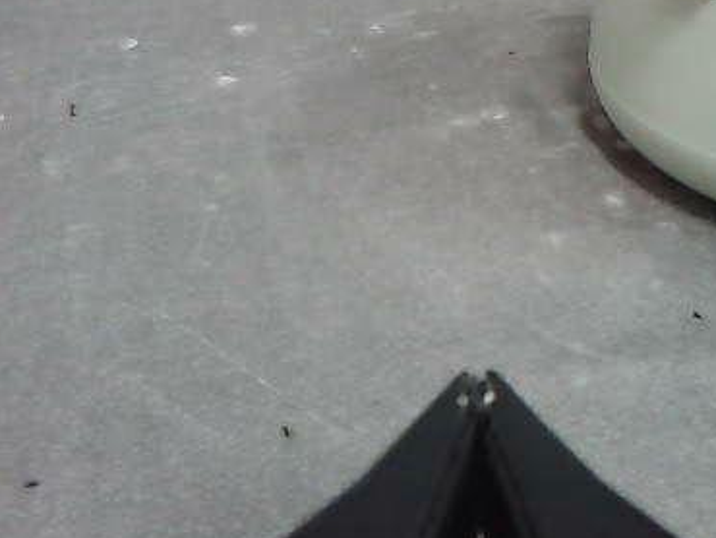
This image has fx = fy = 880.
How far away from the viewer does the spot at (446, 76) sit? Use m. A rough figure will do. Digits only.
0.47
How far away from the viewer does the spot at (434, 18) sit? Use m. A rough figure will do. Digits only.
0.54
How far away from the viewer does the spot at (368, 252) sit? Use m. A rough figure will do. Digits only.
0.35
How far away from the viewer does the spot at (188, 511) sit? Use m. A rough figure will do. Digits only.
0.26
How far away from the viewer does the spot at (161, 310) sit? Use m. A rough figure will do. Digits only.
0.33
